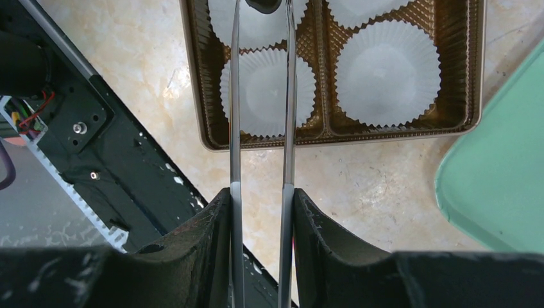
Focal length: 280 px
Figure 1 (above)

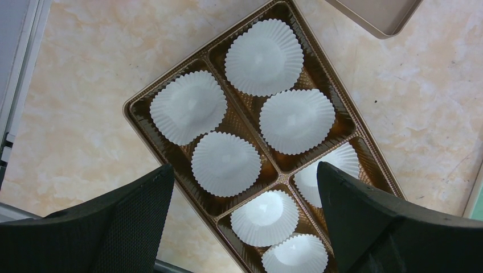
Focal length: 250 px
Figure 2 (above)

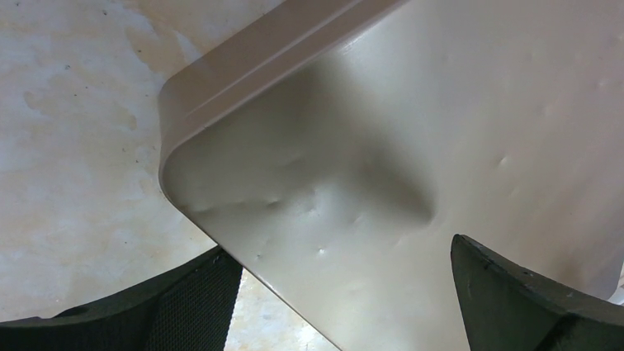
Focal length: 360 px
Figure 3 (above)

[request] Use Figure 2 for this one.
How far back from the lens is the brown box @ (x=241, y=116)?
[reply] About 26 cm.
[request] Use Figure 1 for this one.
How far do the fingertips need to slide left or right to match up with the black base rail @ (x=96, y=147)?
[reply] About 19 cm to the left.
